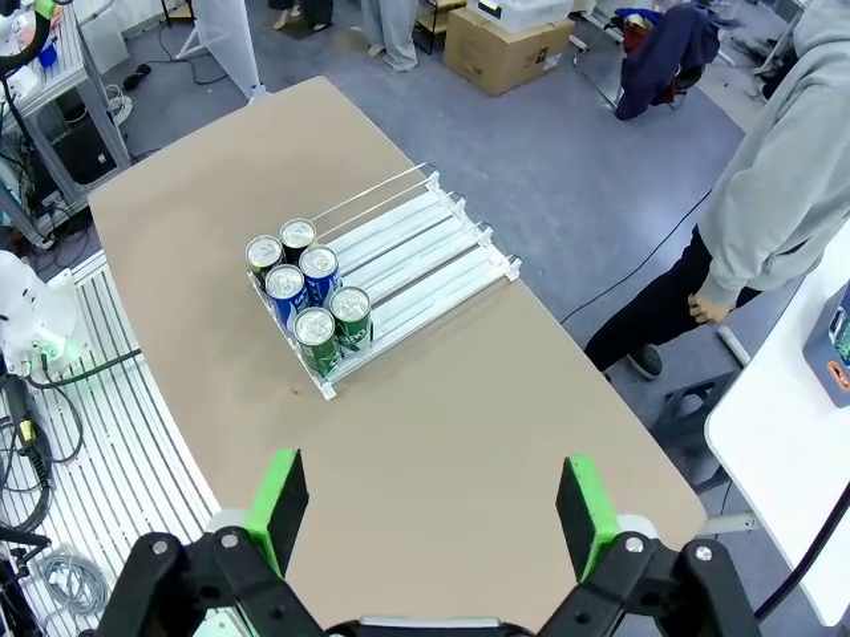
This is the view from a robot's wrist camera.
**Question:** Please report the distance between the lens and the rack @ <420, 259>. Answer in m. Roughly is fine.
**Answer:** The rack @ <420, 259> lies at roughly 0.79 m from the camera.

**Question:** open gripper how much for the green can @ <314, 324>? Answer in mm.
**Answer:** Measured across, the green can @ <314, 324> comes to 45 mm.

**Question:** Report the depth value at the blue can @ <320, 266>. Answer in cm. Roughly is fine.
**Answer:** The blue can @ <320, 266> appears at a camera distance of 61 cm.

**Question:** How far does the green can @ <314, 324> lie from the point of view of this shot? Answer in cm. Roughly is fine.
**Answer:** The z-distance from the camera to the green can @ <314, 324> is 58 cm.

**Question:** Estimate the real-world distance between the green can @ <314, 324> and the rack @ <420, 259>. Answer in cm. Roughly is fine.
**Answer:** The green can @ <314, 324> and the rack @ <420, 259> sit about 27 cm from each other.

